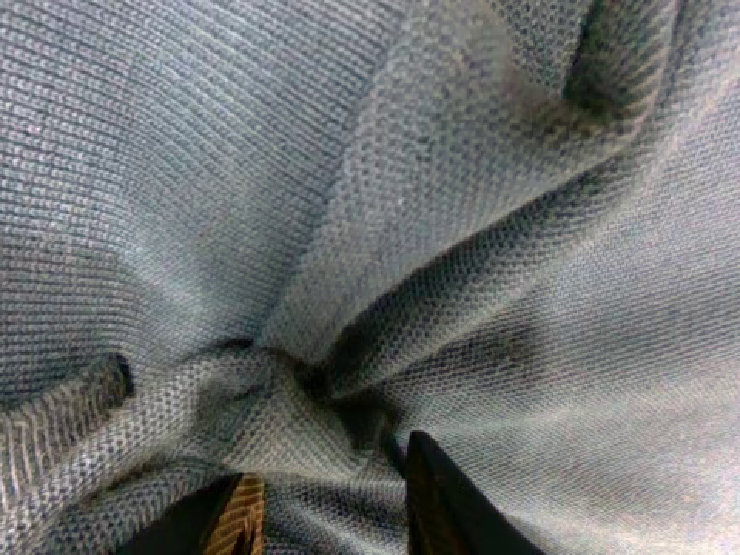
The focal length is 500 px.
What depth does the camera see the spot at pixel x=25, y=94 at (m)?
0.062
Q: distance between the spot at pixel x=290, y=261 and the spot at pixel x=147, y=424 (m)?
0.034
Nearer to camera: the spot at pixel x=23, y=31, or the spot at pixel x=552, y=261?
spot at pixel x=23, y=31
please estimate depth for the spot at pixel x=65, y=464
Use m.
0.073
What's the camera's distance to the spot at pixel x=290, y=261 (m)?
0.080
